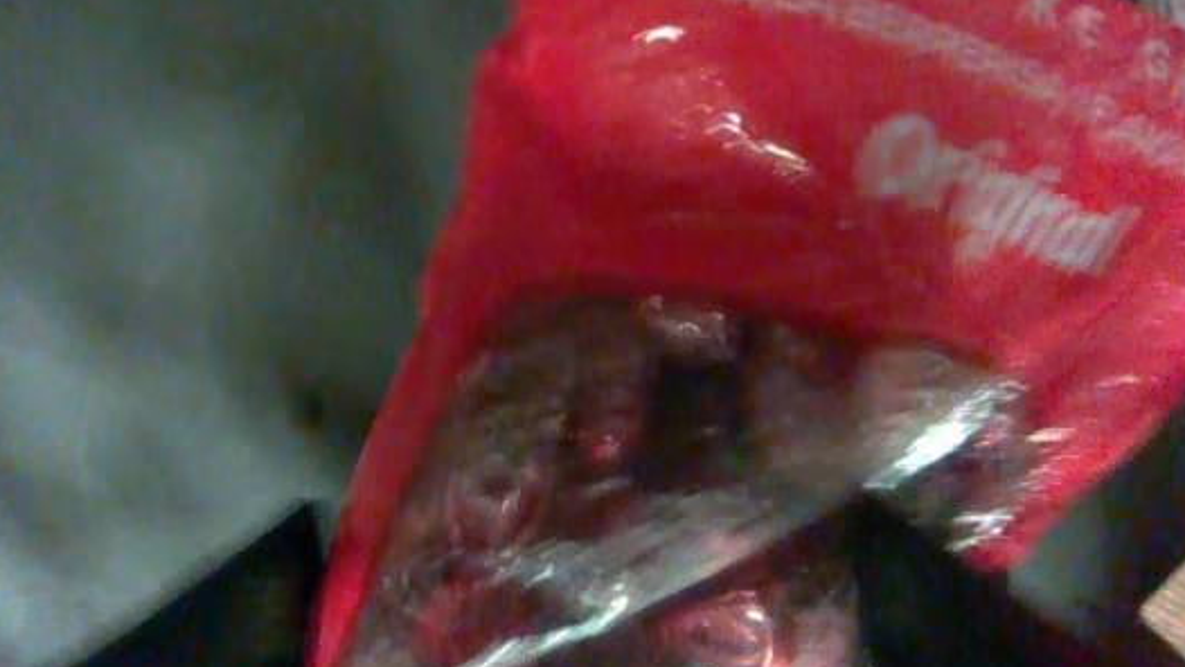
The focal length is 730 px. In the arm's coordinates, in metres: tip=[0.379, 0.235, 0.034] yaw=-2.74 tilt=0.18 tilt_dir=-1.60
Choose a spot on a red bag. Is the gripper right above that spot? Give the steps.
Red bag: pixel (879, 221)
Going straight down, the gripper lands at: (586, 535)
Error right in the image: about 0.031 m
Error up in the image: about 0.043 m
Image right, in the arm's axes = (cos(yaw), sin(yaw)) = (cos(-2.74), sin(-2.74)) = (-0.920, -0.391)
Image up, in the arm's axes = (-sin(yaw), cos(yaw)) = (0.391, -0.920)
Move = error right * image right + error up * image up = 0.031 * (-0.920, -0.391) + 0.043 * (0.391, -0.920) = (-0.012, -0.052) m
New position = tip + move = (0.379, 0.235) + (-0.012, -0.052) = (0.367, 0.183) m
Length of the move = sqrt((-0.012)^2 + (-0.052)^2) = 0.053 m
Lined up (within 0.02 m)? 0.053 >= 0.02, so no
